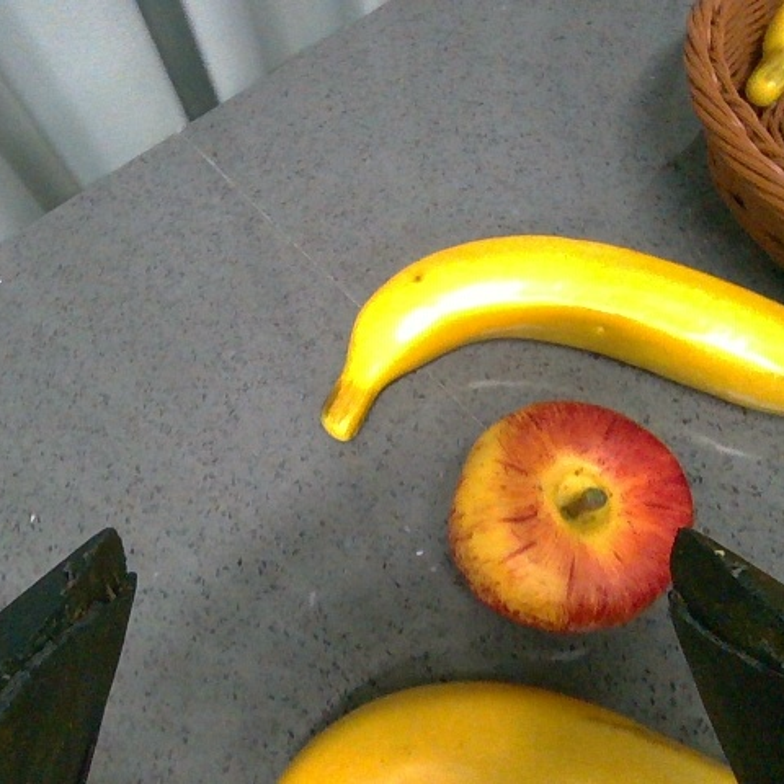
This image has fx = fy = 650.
Measured along the approach axis, the fingertips are short of the apple by 7.2 centimeters.
According to the wrist camera, the oval brown wicker basket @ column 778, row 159 sits relative to the claw's center line at 3.0 centimeters up.
With the gripper as reference, the oval brown wicker basket sits to the right.
The banana @ column 655, row 314 has a depth from the camera of 23.4 centimeters.
